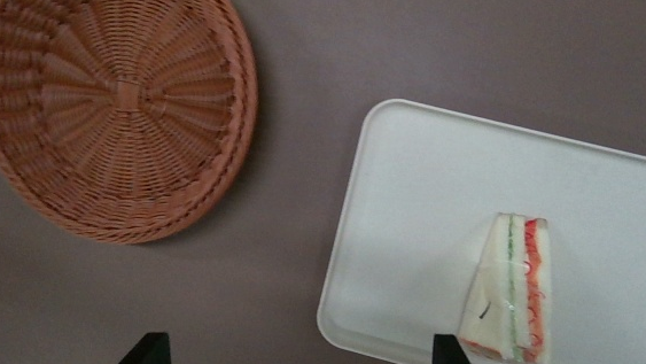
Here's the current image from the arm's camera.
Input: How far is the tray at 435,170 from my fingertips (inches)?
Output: approx. 12.4 inches
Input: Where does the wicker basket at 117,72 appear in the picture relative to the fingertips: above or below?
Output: above
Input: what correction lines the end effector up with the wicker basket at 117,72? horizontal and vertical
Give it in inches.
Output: left: 8.5 inches, up: 5.1 inches
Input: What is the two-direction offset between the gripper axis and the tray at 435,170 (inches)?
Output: right: 4.4 inches, up: 1.2 inches
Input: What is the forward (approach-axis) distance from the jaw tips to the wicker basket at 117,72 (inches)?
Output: approx. 12.8 inches
